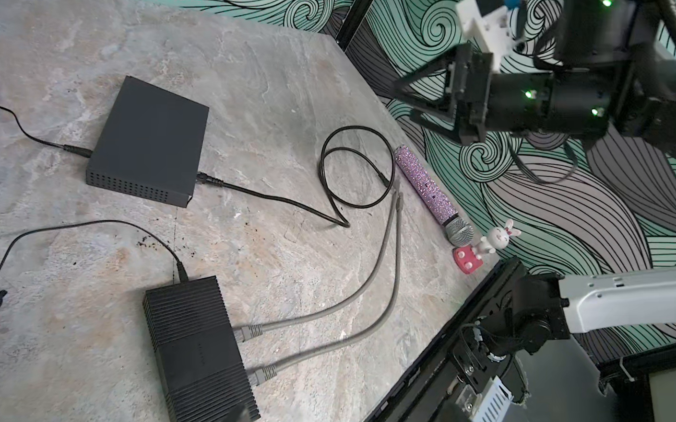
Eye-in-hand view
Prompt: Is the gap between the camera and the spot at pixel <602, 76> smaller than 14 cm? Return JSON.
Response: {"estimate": false}

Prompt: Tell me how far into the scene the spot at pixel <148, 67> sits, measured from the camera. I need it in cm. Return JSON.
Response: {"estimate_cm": 50.3}

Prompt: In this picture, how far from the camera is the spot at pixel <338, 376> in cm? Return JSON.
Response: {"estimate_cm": 37.9}

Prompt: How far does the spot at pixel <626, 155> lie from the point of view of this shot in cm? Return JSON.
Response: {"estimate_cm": 61.8}

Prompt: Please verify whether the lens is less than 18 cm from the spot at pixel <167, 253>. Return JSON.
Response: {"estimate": false}

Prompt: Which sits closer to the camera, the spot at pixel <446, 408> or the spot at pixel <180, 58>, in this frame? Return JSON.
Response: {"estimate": "spot at pixel <446, 408>"}

